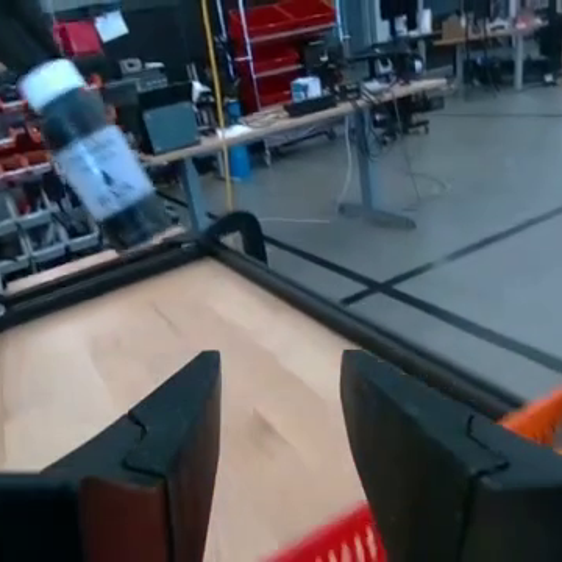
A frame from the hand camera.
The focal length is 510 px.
Prompt: How wide is the small dark bottle at (97, 164), so I know how far to open the claw (centimeters)? Round it. Spell it out.
Response: Four centimetres

Prompt: Estimate depth: the small dark bottle at (97, 164). In centimeters, please. Round it. Spell it out.
Response: Twenty-four centimetres

Prompt: The small dark bottle at (97, 164) — how long is it (centimeters)? Round it. Spell it out.
Response: Nine centimetres

